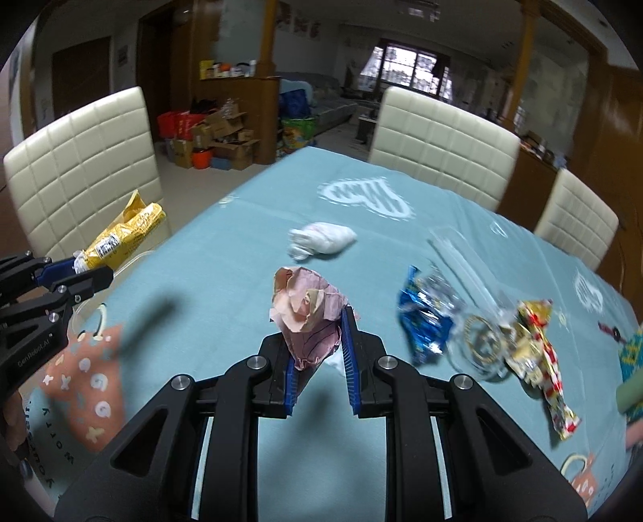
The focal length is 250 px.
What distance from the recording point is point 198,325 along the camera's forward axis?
0.207m

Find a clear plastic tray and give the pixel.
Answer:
[461,257]

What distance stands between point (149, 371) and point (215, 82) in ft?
8.401

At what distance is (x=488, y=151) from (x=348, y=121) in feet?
13.336

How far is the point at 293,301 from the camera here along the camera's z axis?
9.3 cm

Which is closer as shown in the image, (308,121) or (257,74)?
(257,74)

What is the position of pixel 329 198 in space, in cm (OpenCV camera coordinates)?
(1.4, -9.7, 39.8)

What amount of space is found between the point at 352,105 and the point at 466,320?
457.6 cm

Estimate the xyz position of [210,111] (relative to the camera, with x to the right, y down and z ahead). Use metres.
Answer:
(-1.034, -1.369, 1.855)

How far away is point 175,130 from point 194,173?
0.558 m

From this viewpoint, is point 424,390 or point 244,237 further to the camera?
point 244,237

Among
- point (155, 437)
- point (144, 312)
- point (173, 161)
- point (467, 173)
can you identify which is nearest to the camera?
point (155, 437)

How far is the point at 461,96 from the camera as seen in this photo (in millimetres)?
3798

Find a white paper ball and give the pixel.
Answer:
(321, 240)

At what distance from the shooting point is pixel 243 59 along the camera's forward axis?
1.879 meters

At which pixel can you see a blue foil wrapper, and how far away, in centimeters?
(421, 325), 21.6 centimeters

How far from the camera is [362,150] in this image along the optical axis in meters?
2.888

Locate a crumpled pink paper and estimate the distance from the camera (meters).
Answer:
(307, 312), 0.090 meters

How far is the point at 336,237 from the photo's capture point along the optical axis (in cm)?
29.0

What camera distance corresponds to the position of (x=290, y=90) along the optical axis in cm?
224.0

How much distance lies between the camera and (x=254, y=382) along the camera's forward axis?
0.069 m

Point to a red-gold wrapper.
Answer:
[546,351]
